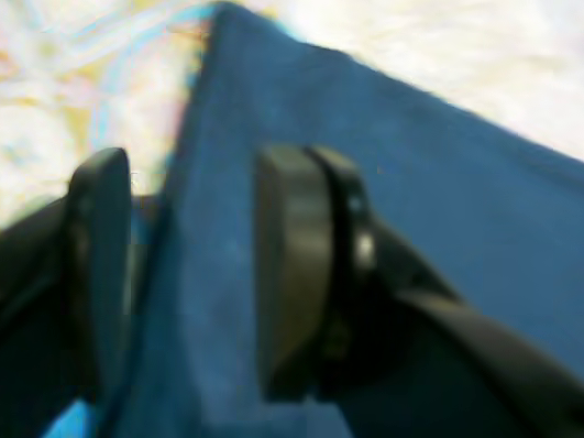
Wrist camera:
Q1. Depth check: which is nearer the camera, the spot at (x=345, y=73) or the spot at (x=364, y=260)? Tell me briefly.
A1. Should be the spot at (x=364, y=260).

Q2. Depth check: which is nearer the camera, the spot at (x=28, y=102) or the spot at (x=571, y=75)? Tell me briefly.
A2. Should be the spot at (x=28, y=102).

Q3. If I'm looking through this camera, how far away is the spot at (x=574, y=58)? Give it in cm. Tell me briefly.
A3. Depth: 24.6cm.

Q4. From the viewpoint of this shot, is the spot at (x=470, y=96) under 10cm away? True or false?
A4. false

Q5. How far back from the lens is the spot at (x=514, y=292)? Give it in cm. Tell me briefly.
A5. Looks like 22.9cm.

